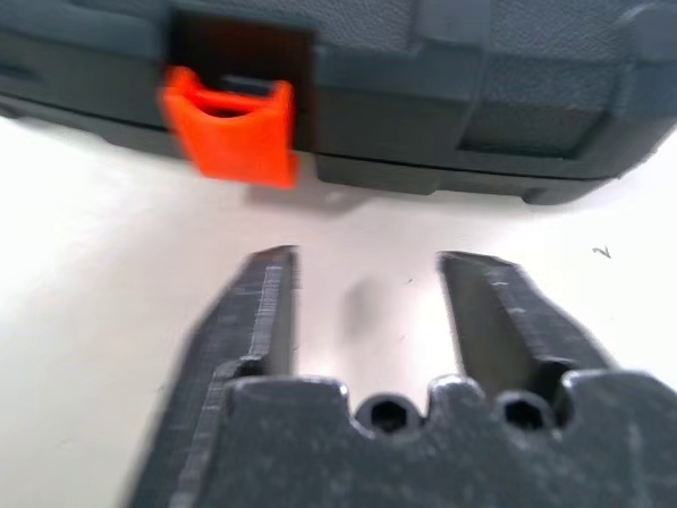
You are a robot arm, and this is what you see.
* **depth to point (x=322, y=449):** 2.0 inches
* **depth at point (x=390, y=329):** 5.3 inches
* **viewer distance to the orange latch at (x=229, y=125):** 4.0 inches
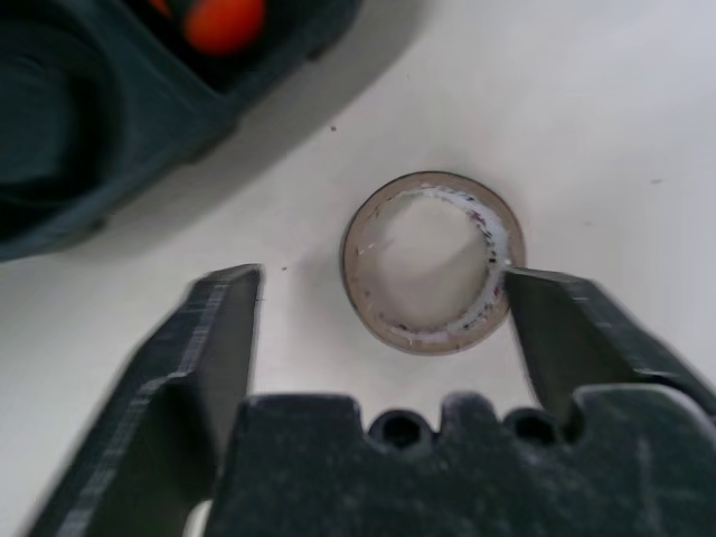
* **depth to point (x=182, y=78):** 4.2 inches
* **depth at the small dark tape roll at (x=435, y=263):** 5.3 inches
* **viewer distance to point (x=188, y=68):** 4.2 inches
